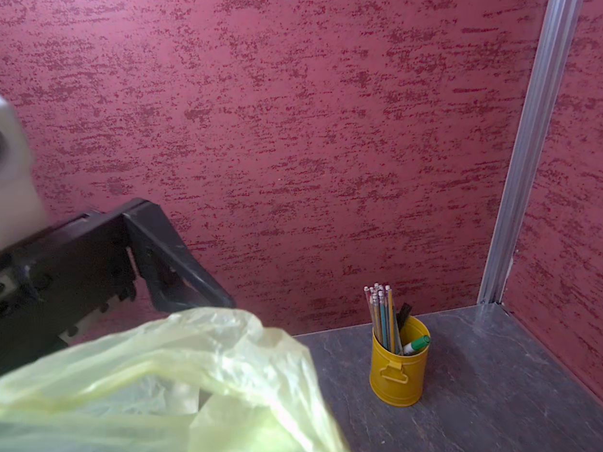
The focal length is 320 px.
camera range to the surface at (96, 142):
52.0 centimeters
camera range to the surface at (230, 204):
60.5 centimeters
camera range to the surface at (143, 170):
55.3 centimeters
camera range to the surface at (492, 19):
54.8 centimeters
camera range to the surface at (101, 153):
52.9 centimeters
